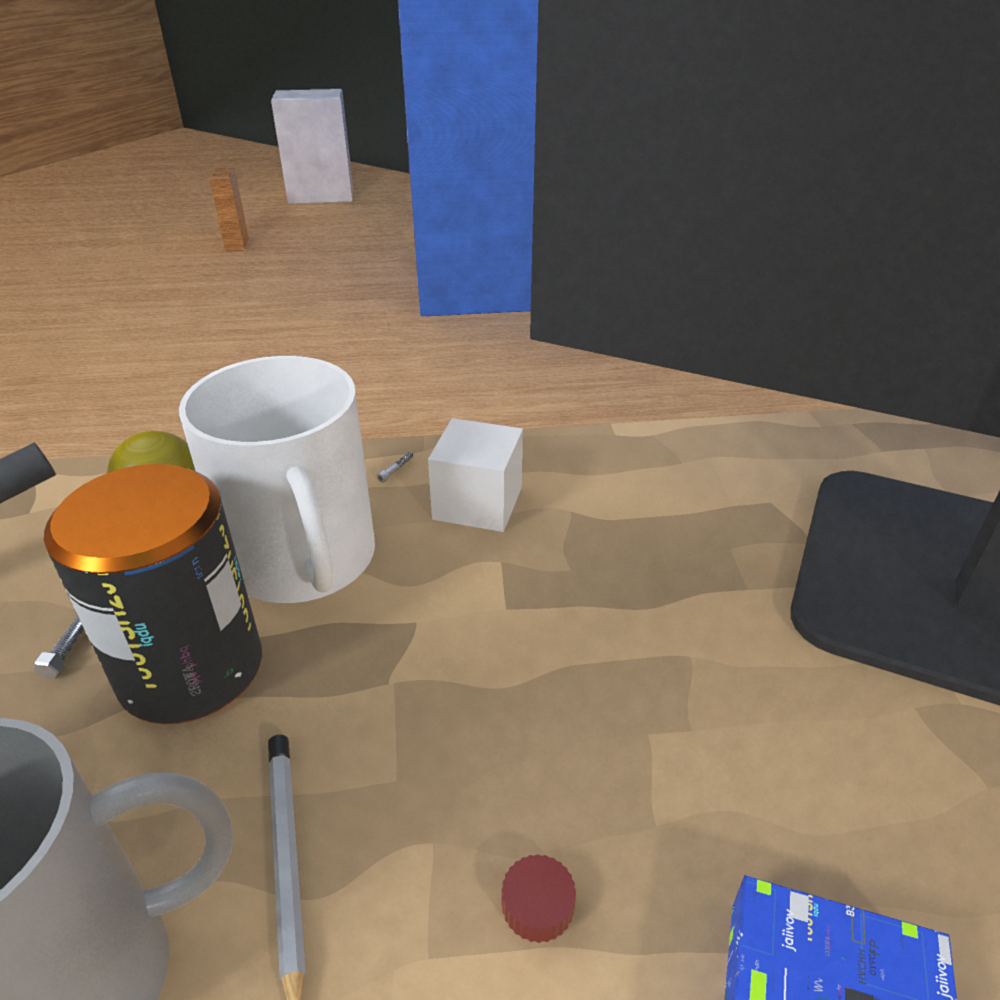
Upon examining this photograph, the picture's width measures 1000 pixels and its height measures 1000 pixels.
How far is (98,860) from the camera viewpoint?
0.254m

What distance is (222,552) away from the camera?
363 mm

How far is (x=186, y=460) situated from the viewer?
496mm

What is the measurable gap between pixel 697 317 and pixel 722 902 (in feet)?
0.941

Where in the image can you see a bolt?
(393, 467)

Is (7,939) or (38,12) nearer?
(7,939)

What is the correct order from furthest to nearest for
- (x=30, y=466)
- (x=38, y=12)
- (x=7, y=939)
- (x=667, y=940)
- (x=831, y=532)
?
1. (x=38, y=12)
2. (x=831, y=532)
3. (x=30, y=466)
4. (x=667, y=940)
5. (x=7, y=939)

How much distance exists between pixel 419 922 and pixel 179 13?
13.636 feet

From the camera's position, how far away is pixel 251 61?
3422 mm

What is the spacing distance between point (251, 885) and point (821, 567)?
34.4 cm

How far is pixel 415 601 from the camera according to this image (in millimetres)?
461

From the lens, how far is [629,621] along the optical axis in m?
0.448

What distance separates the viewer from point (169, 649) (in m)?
0.360

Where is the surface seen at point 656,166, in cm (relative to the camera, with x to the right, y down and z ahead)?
(7.8, -16.7, 40.1)

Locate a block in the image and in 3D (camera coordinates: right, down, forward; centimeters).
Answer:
(476, 474), at (-1.4, -1.6, 48.6)

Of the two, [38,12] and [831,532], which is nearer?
[831,532]

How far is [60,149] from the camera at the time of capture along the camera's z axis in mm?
3413

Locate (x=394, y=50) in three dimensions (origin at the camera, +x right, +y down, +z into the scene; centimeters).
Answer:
(-39.9, -169.9, 302.1)

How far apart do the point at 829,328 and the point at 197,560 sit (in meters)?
0.328
